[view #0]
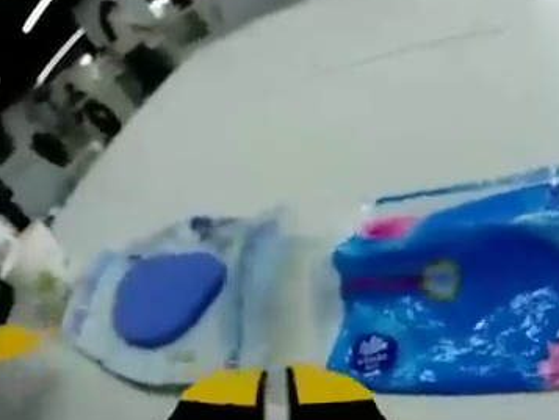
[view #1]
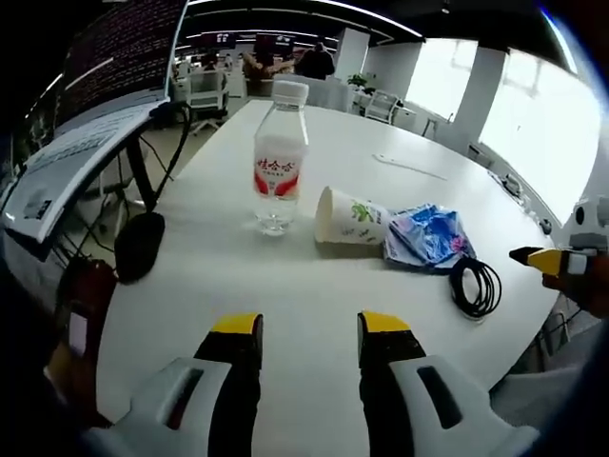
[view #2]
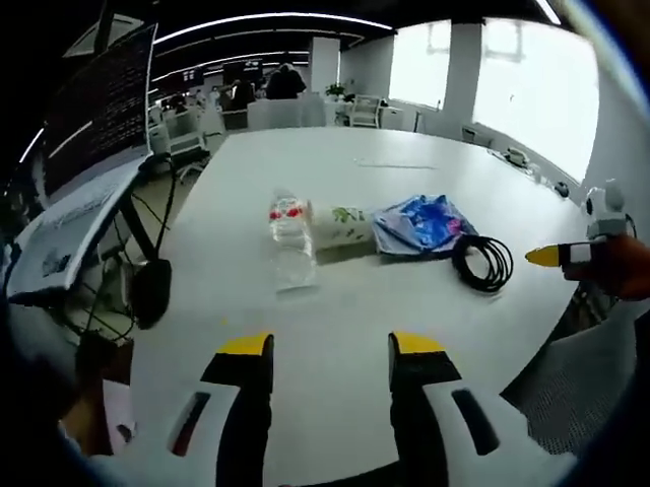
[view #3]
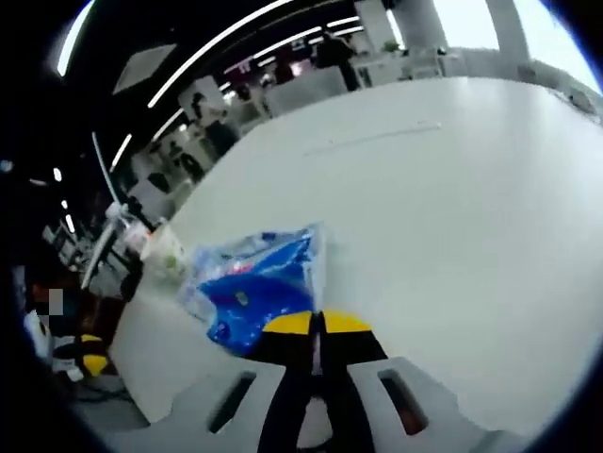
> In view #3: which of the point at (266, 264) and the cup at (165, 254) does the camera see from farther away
cup at (165, 254)
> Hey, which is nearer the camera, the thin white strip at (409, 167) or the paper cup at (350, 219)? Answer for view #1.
paper cup
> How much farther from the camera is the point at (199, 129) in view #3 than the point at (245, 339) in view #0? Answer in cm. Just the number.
294.8
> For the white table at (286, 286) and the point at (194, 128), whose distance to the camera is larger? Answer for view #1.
point at (194, 128)
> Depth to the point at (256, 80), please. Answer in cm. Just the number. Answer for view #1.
177.0
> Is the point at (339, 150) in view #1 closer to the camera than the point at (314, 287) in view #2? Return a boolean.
False
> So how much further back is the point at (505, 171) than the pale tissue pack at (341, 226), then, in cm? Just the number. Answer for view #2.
55.7
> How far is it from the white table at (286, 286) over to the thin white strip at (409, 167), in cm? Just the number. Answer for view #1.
51.7
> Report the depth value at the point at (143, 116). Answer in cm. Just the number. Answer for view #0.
67.9
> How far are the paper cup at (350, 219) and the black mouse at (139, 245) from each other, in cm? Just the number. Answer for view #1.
25.3
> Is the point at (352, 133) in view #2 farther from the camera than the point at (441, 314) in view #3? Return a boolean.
True
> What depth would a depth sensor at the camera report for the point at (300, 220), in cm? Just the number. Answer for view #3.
27.0
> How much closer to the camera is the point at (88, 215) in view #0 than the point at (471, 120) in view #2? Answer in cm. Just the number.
171.2
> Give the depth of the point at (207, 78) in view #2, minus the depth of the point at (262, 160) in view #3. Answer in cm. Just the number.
168.0
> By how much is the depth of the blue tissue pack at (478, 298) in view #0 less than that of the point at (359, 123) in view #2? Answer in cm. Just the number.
296.4
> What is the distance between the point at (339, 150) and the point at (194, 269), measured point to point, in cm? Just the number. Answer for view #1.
43.6
